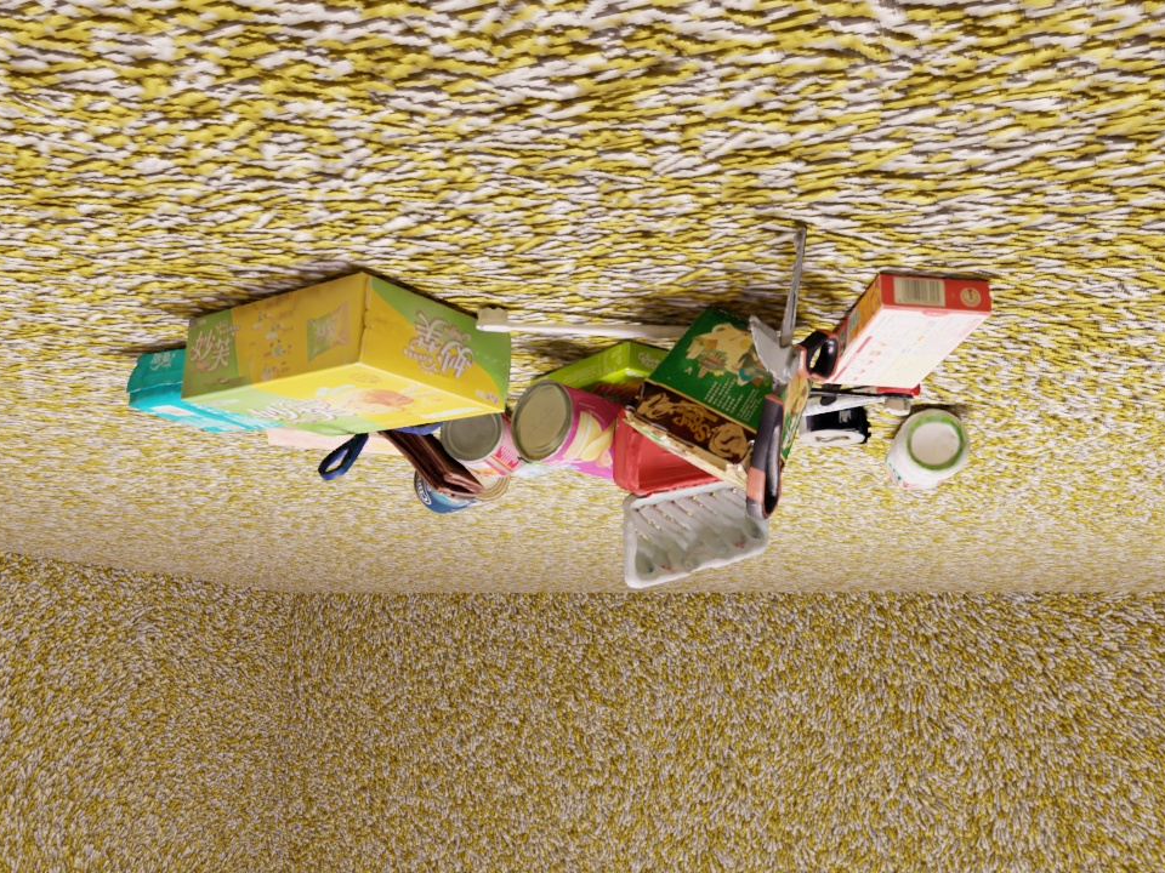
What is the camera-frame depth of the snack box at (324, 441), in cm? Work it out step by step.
Edge pixels: (267, 437), (393, 445)
True size across the line of sight ≈ 13.7 cm
Size in pixels = √((393 − 267)² + (445 − 437)²) = 126 px
Focal length ≈ 1110 px
Distance from the camera = focal length × true size ÷ size in pixels = 1110 × 13.7 ÷ 126 = 120.7 cm
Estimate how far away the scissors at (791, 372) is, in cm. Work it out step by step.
Edge pixels: (804, 226), (756, 518)
True size across the line of sight ≈ 19.5 cm
Size in pixels = √((804 − 756)² + (518 − 226)²) = 296 px
Distance from the camera = focal length × true size ÷ size in pixels = 1110 × 19.5 ÷ 296 = 73.1 cm
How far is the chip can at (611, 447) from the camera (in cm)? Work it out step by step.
Edge pixels: (511, 415), (713, 480)
True size across the line of sight ≈ 18.6 cm
Size in pixels = √((713 − 511)² + (480 − 415)²) = 212 px
Distance from the camera = focal length × true size ÷ size in pixels = 1110 × 18.6 ÷ 212 = 97.4 cm
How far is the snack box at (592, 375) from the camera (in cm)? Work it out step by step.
Edge pixels: (533, 380), (666, 349)
True size across the line of sight ≈ 12.0 cm
Size in pixels = √((666 − 533)² + (380 − 349)²) = 137 px
Distance from the camera = focal length × true size ÷ size in pixels = 1110 × 12.0 ÷ 137 = 97.2 cm
